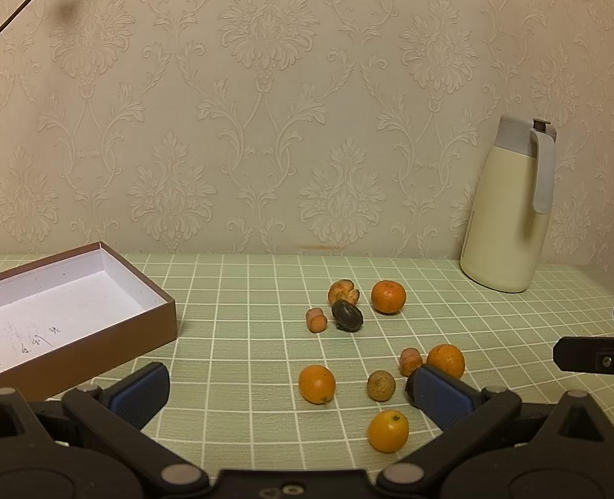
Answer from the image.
**Calculate the distance from the shallow cardboard box @ 48,288 to pixel 14,222. In cm, please.**
My estimate is 20.3 cm.

**Pixel 284,177 or the shallow cardboard box @ 48,288: which one is nearer the camera?**
It looks like the shallow cardboard box @ 48,288 is nearer.

**Taking depth into account, what's the distance between pixel 414,236 and pixel 284,177 (cm)?**
It comes to 24.7 cm.

**Say the depth of pixel 78,68. In cm, please.**
The depth is 44.7 cm.

**If I'm looking through this camera, how far away is pixel 414,236 (cm)?**
That's 64.2 cm.

**More than 100 cm between the camera and pixel 14,222? (Y/N)**
N

